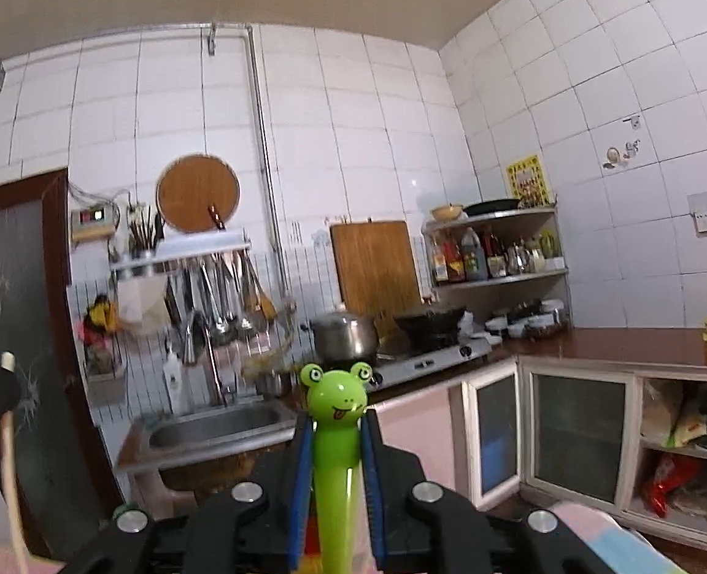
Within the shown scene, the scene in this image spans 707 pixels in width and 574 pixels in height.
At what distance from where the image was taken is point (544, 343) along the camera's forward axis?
5.228 ft

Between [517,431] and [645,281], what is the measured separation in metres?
0.934

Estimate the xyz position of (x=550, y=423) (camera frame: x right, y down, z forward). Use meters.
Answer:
(0.831, 0.546, 1.347)

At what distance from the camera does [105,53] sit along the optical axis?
4.434 feet

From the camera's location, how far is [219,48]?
1.627 meters

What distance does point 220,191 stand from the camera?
1.562m

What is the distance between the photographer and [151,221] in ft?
4.636

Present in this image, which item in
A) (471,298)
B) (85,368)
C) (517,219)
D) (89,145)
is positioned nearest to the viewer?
(85,368)

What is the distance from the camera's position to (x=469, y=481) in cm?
132.8

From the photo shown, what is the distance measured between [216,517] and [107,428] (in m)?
1.651

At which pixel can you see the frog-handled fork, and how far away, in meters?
(335, 471), 0.104 meters

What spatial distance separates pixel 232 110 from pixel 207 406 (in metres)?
1.372

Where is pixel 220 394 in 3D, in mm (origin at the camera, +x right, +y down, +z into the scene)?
(-538, 429, 1415)

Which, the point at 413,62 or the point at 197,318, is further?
the point at 413,62

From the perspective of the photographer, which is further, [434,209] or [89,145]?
[434,209]

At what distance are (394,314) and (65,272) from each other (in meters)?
1.435

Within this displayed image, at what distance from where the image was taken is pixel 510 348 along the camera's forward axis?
1597mm

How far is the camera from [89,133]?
1.321 metres
